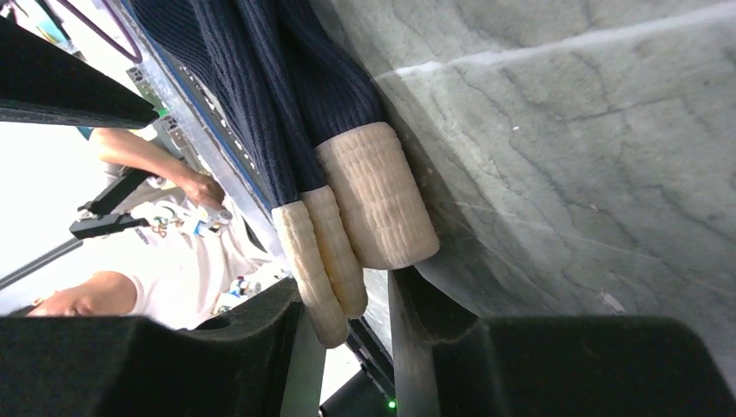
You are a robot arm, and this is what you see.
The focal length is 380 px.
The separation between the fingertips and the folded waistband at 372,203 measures 6.4 cm.
